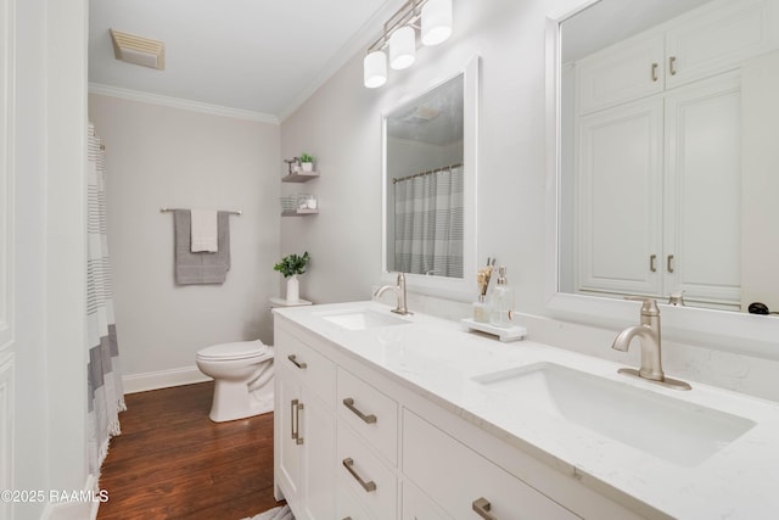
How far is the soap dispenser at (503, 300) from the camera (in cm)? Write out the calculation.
Opposite edges: (501, 266), (501, 326)
Actual size ≈ 19.9 cm
Apparent size = 326 - 266 = 60 px
Focal length ≈ 380 px
Distance = focal length × actual size / apparent size = 380 × 19.9 / 60 = 126.0 cm
